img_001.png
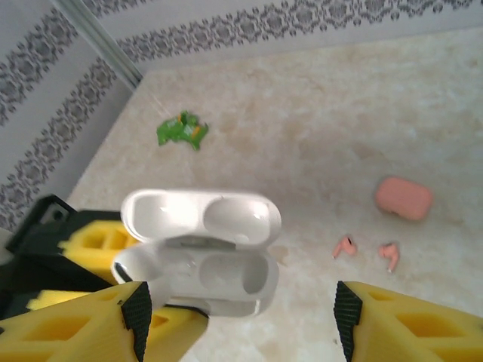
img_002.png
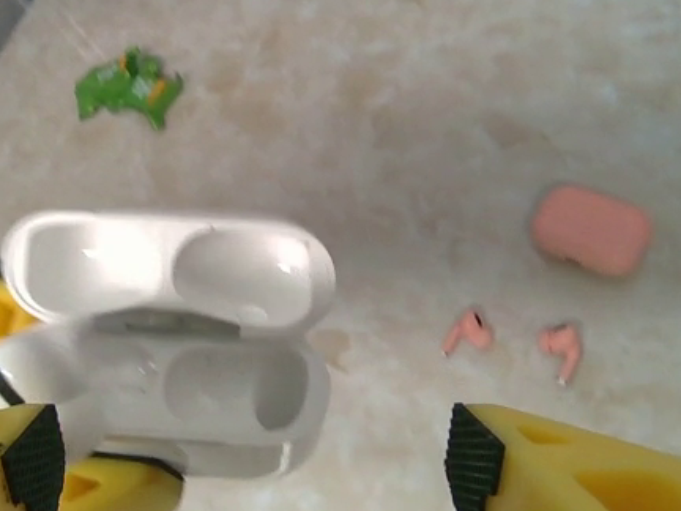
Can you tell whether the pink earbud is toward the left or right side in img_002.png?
right
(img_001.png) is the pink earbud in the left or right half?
right
